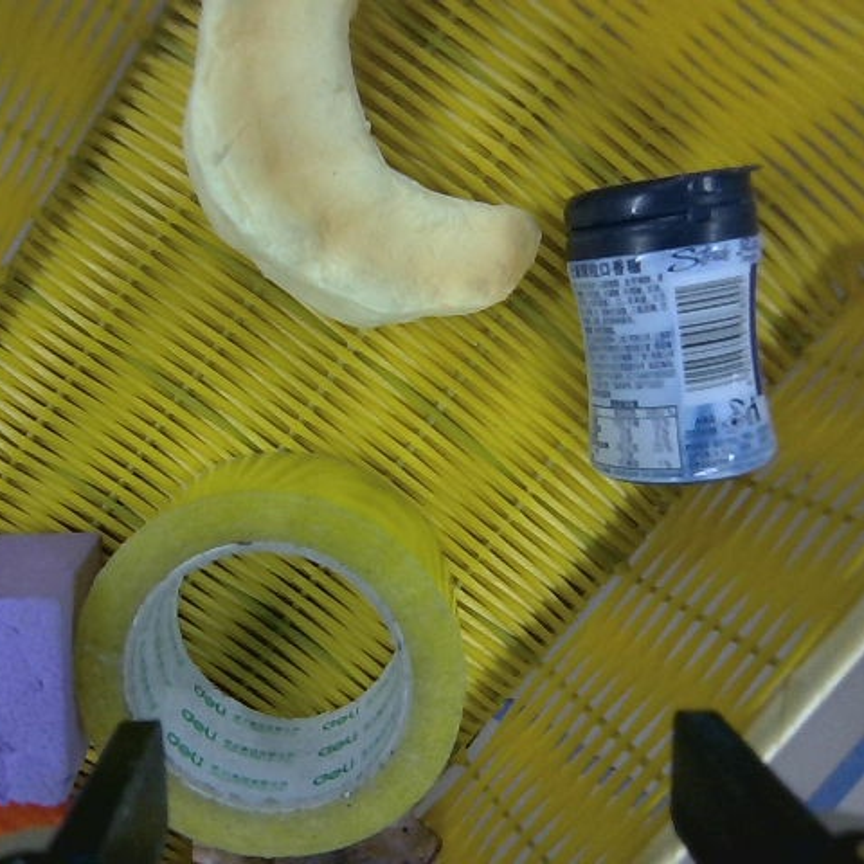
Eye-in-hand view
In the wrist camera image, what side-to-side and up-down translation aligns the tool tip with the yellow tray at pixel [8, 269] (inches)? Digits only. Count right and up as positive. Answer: (-4.8, 3.9)
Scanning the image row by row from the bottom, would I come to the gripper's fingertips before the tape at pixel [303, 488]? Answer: Yes
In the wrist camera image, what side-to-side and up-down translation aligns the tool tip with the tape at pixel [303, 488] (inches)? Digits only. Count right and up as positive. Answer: (-1.0, 1.4)
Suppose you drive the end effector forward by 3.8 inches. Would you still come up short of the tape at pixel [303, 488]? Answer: No
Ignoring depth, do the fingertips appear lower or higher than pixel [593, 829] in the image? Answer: Higher
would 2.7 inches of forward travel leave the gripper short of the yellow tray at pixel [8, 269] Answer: Yes
